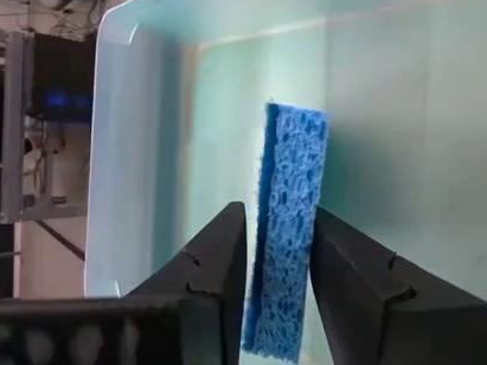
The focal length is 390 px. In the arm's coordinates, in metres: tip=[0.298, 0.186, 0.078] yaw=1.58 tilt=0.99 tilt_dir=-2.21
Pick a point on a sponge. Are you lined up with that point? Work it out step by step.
Sponge: pixel (289, 223)
Spot straight below the gripper: (409, 223)
Error right in the picture ≈ 0.011 m (measured parallel to the ground, though from here the point appears left of the landing spot)
Error up in the picture ≈ -0.001 m
Picture right, in the arm's axes = (cos(yaw), sin(yaw)) = (cos(1.58), sin(1.58)) = (-0.009, 1.000)
Picture up, in the arm's axes = (-sin(yaw), cos(yaw)) = (-1.000, -0.009)
Move = error right × picture right + error up × picture up = 0.011 × (-0.009, 1.000) + (-0.001) × (-1.000, -0.009) = (0.001, 0.011) m
Goal = tip + move = (0.298, 0.186) + (0.001, 0.011) = (0.299, 0.197) m
Distance to move = √(0.001² + 0.011²) = 0.011 m
Lined up (within 0.02 m)? 0.011 < 0.02, so yes
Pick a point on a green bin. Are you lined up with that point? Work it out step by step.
Green bin: pixel (146, 116)
Spot straight below the gripper: (409, 223)
Error right in the picture ≈ -0.158 m
Error up in the picture ≈ 0.073 m
Picture right, in the arm's axes = (cos(yaw), sin(yaw)) = (cos(1.58), sin(1.58)) = (-0.009, 1.000)
Picture up, in the arm's axes = (-sin(yaw), cos(yaw)) = (-1.000, -0.009)
Move = error right × picture right + error up × picture up = -0.158 × (-0.009, 1.000) + 0.073 × (-1.000, -0.009) = (-0.072, -0.159) m
Goal = tip + move = (0.298, 0.186) + (-0.072, -0.159) = (0.226, 0.027) m
Distance to move = √((-0.072)² + (-0.159)²) = 0.175 m
Lined up (within 0.02 m)? 0.175 ≥ 0.02, so no
